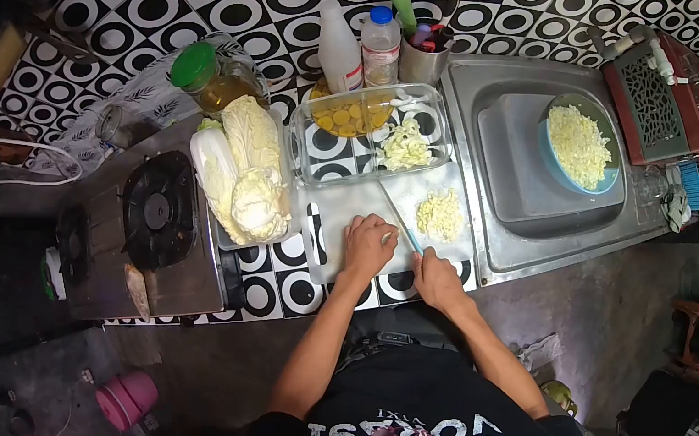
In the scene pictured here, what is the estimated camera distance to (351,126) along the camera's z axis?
0.55 metres

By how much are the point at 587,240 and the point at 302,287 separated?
655 millimetres

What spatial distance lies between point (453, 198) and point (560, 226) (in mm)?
347

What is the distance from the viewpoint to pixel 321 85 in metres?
0.56

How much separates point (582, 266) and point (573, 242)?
3.656ft

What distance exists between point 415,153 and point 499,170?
0.716 ft

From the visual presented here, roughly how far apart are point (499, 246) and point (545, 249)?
0.386 feet

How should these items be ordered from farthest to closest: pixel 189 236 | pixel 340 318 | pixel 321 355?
pixel 189 236 > pixel 340 318 > pixel 321 355

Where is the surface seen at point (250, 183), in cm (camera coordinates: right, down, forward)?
(-14.7, -5.2, 40.0)

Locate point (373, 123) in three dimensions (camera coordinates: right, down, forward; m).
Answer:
(0.045, -0.190, 0.542)

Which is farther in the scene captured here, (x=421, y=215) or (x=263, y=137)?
(x=421, y=215)

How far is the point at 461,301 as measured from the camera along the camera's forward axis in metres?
0.39

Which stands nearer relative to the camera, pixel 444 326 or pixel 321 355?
pixel 321 355

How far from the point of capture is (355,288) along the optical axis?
0.43 metres

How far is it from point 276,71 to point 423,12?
32.6cm

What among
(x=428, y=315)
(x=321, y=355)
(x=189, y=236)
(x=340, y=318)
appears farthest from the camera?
(x=428, y=315)

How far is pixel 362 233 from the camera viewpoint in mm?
474

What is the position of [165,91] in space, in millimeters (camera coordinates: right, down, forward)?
(-404, -279, 473)

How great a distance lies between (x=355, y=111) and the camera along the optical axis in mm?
544

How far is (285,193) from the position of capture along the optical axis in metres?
0.44

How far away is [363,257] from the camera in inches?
17.86

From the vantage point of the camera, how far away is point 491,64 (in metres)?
0.53

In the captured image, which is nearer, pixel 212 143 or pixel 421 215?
pixel 212 143
